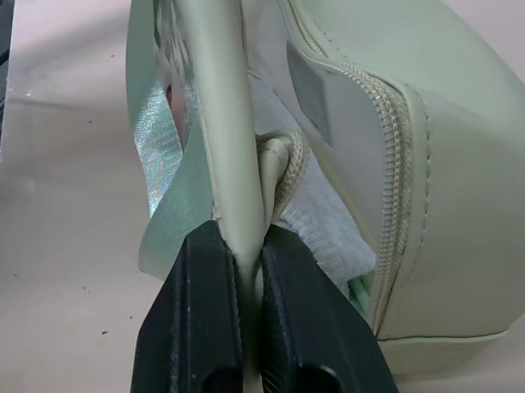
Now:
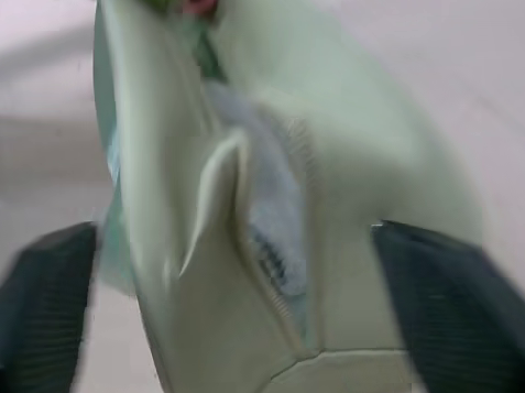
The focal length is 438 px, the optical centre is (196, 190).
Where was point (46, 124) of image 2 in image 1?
[81, 112]
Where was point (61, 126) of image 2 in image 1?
[95, 113]
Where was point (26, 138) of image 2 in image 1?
[61, 124]
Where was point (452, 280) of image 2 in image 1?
on the gripper
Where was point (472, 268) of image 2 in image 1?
on the gripper
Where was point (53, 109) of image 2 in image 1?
[88, 96]
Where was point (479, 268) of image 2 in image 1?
on the gripper
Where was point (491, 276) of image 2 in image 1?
on the gripper
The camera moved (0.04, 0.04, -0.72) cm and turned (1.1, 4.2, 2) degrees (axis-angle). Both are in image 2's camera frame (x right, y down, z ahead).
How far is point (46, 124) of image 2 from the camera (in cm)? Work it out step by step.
Same point in image 1: (81, 112)
Lens distortion: small
With the camera's turn undone = (81, 112) rotated by (-1.1, -4.2, -2) degrees = (44, 124)
Shift in x = 44 − 46 = -2 px, too small to triangulate
Depth by eye ≈ 37.0 cm
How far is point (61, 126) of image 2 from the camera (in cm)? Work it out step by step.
Same point in image 1: (95, 113)
Lens distortion: small
With the camera's turn undone = (95, 113) rotated by (-1.1, -4.2, -2) degrees = (58, 124)
Shift in x = 58 − 61 = -3 px, too small to triangulate
Depth by eye ≈ 36.6 cm
